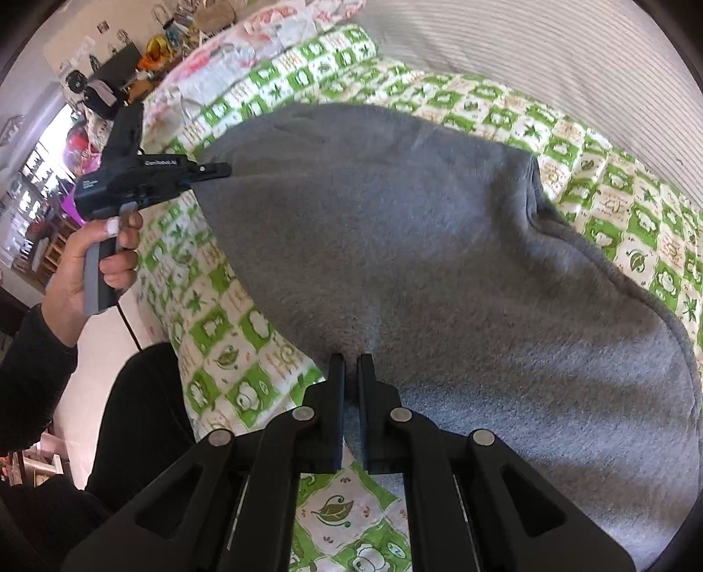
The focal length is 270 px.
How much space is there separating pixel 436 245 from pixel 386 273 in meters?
0.04

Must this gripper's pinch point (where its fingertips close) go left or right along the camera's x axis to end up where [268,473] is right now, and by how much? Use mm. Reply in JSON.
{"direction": "left", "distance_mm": 21}

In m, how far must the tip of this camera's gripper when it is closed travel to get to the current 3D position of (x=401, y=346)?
0.03

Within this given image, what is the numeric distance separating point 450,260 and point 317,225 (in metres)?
0.09

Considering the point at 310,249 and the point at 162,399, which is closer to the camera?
the point at 310,249

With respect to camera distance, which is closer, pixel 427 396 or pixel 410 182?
pixel 427 396

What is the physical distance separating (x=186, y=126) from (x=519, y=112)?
43.7 centimetres

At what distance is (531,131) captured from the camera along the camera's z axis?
191 millimetres

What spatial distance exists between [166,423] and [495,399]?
1.073 ft

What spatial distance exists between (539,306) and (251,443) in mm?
158

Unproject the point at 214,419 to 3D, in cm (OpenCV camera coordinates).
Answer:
(-10.9, 10.4, 18.1)

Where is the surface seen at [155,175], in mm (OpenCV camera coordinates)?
(-172, -102, 178)

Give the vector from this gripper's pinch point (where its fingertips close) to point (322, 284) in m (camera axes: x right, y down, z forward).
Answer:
(-0.017, -0.040, 0.037)

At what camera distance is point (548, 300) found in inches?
5.14

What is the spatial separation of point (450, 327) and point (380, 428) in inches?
2.97

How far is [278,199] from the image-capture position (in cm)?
21.3

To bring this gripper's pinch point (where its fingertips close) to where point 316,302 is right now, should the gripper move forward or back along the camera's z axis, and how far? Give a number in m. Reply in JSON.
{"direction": "forward", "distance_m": 0.031}

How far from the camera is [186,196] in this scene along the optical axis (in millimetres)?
328

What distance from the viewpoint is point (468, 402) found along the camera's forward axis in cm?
11.5

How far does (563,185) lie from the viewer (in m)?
0.17

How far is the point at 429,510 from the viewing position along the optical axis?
0.139 ft

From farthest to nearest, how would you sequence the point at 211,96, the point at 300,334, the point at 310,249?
1. the point at 211,96
2. the point at 310,249
3. the point at 300,334

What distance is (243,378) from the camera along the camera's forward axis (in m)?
0.19

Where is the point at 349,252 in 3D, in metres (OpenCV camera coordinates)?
(0.001, -0.024, 0.172)

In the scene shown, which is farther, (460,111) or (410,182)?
(460,111)

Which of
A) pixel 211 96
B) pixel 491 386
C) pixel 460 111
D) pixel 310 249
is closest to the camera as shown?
pixel 491 386

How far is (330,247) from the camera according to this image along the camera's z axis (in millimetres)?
179
